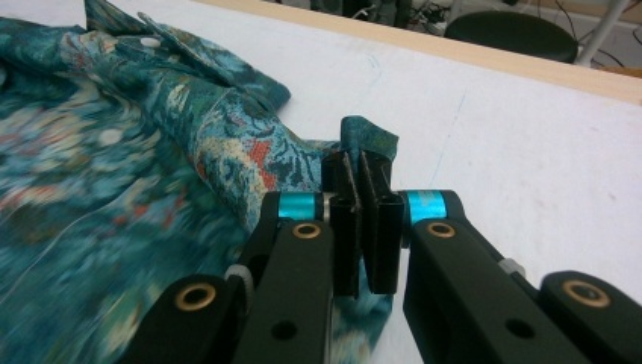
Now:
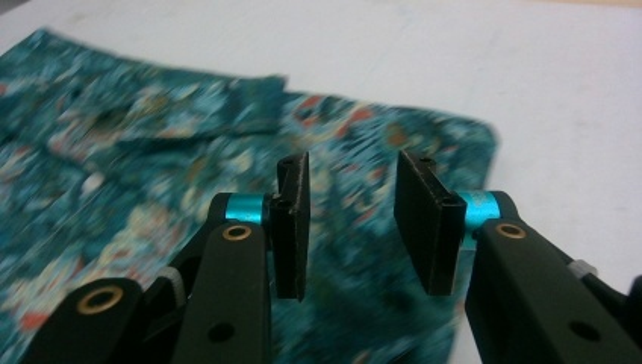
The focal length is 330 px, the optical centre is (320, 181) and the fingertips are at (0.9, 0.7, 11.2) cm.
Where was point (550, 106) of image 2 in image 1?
[513, 182]
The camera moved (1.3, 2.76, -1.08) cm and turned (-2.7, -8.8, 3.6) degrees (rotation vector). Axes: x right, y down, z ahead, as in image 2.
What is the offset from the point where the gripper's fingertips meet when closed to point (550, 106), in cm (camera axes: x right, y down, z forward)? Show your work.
In image 1: (513, 182)
Lens distortion: small
Corrected for the turn = (513, 182) rotated by (2.7, 8.8, -3.6) degrees = (588, 150)
Shift in y = 150 - 106 = 44 px
Pixels from centre = 150 - 181 = -31 px
Depth = (focal length * move down - pixels from centre * move ahead) / shift = (330 * 2.76 - (-31) * (-1.08)) / 44 = (910.8 - 33.48) / 44 = 877.32 / 44 = 19.9 cm
Right of the camera ~ 14.0 cm
Down from the camera ~ -4.6 cm
Offset = (right, down, depth) - fingertips = (14.0, -4.6, 19.9) - (0.9, 0.7, 11.2) = (13.1, -5.3, 8.7) cm
Between the fingers? no
